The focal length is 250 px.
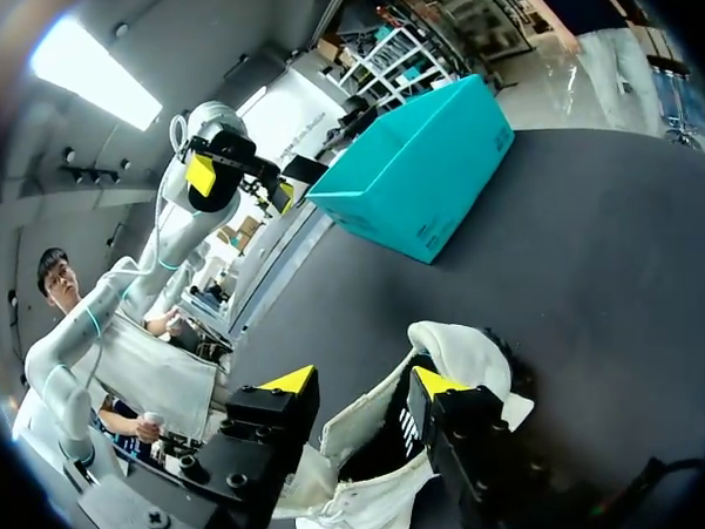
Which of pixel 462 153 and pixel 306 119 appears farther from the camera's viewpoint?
pixel 306 119

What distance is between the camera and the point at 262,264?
1.382 meters

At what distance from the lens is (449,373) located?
10.8 centimetres

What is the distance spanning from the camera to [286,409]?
7.1cm

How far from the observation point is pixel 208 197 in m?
0.280

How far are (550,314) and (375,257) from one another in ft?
1.060

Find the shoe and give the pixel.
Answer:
[359,482]

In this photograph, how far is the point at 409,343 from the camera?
0.909 ft

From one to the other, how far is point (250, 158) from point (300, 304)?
0.395m

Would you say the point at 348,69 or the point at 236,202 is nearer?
the point at 236,202

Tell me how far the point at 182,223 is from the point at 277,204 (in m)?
0.340

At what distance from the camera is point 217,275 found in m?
4.130

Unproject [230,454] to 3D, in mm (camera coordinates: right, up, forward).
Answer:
(-37, -54, 49)

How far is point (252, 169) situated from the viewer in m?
0.284

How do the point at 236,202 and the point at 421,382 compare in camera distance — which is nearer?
the point at 421,382

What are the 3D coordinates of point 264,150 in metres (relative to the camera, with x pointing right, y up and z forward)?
(-1.630, 2.101, 4.000)

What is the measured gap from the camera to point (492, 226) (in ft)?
0.914

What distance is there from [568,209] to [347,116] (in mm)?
3740
